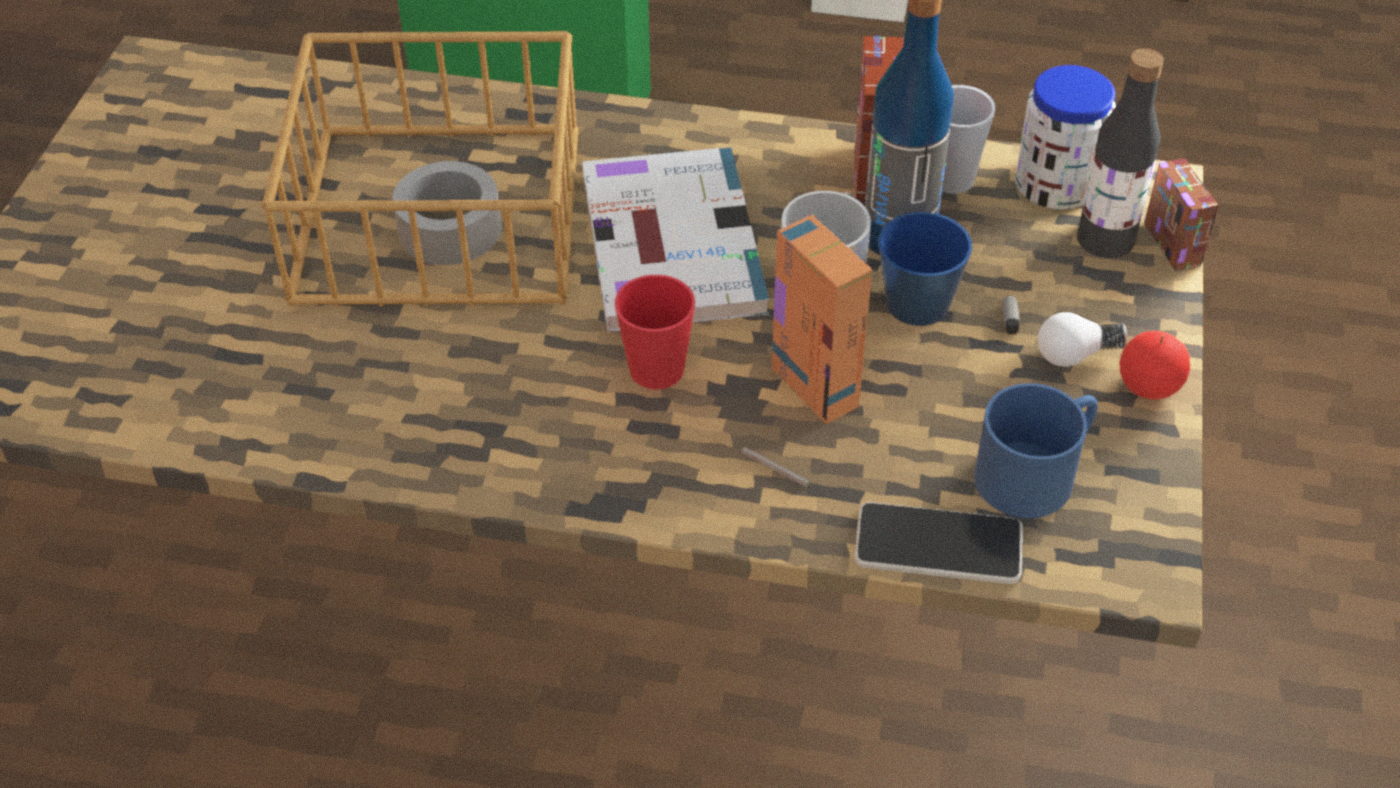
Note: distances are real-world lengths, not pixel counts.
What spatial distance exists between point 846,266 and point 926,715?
999mm

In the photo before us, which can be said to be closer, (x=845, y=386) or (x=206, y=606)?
(x=845, y=386)

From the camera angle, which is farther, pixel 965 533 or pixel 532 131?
pixel 532 131

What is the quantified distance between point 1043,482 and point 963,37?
78.75 inches

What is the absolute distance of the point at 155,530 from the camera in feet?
8.39

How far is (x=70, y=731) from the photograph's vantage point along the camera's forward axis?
7.638 ft

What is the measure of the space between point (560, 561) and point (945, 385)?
0.98m

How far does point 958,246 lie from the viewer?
5.618ft

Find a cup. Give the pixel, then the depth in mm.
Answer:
[966, 137], 1794 mm

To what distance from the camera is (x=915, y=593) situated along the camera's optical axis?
4.996ft

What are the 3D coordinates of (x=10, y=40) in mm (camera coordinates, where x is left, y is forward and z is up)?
(1335, 3364, 684)

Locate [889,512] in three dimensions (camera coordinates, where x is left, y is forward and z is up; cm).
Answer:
(-17.0, 155.9, -10.6)

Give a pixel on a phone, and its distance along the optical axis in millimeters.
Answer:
(939, 543), 1535 millimeters

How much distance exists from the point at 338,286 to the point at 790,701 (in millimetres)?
930

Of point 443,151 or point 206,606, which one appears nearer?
point 443,151

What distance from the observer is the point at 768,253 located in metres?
1.80

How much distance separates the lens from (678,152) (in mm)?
1876

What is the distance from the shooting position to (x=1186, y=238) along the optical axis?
68.73 inches

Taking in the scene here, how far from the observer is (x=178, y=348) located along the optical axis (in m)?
1.71
